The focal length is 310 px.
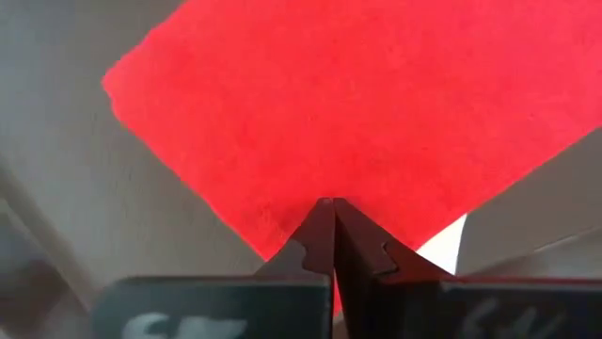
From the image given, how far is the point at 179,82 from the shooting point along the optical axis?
0.336 feet

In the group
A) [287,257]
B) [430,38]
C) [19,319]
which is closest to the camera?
[287,257]

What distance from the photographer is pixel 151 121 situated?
10.9 cm

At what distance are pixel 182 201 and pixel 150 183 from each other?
14 mm

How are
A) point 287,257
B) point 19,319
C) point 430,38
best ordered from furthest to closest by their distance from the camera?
point 19,319 > point 430,38 > point 287,257

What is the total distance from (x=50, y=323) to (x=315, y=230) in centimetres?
13.1

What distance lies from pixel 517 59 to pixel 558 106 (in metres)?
0.021

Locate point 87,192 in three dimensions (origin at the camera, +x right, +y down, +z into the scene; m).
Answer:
(-0.083, 0.009, 0.117)

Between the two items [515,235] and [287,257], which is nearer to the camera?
[287,257]

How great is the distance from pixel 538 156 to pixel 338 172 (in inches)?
2.71

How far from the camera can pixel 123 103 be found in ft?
0.361

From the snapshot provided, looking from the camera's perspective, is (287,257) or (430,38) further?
(430,38)

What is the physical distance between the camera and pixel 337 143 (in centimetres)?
10.4

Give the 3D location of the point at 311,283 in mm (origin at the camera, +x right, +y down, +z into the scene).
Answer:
(1, 13, 34)

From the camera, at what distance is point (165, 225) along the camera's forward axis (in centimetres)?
12.0

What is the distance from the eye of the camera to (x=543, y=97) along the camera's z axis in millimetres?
99

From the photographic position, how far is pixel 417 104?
100 mm

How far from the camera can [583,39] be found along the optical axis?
0.099 m

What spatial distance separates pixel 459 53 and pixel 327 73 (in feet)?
0.140

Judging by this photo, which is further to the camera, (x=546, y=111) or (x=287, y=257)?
(x=546, y=111)

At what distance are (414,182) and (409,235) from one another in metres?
0.021

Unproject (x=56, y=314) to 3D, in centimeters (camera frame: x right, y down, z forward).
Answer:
(-10.3, 6.2, 12.7)

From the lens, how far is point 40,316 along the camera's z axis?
129 millimetres
